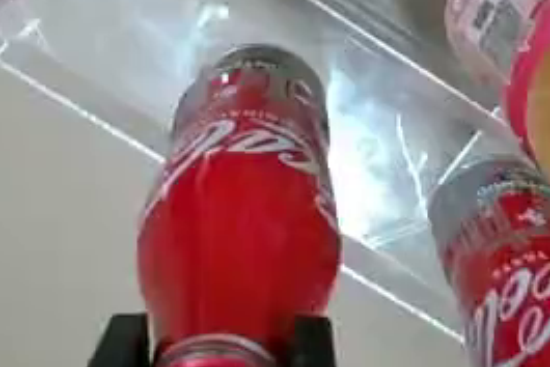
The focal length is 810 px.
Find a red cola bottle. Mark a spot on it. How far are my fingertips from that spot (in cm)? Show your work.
Where the fingertips would meet: pixel (222, 357), depth ≈ 15.6 cm
Red cola bottle: pixel (241, 235), depth ≈ 17.6 cm
Ahead = object depth - fingertip depth = 17.6 - 15.6 = 2.0 cm
Right of the fingertips ≈ 0.3 cm
Down from the fingertips ≈ -2.0 cm
Straight-line distance = √(ahead² + right² + down²) = √(2.0² + 0.3² + (-2.0)²) = 2.8 cm
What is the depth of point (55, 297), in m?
0.51
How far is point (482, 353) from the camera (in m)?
0.23
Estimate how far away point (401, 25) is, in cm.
45.1
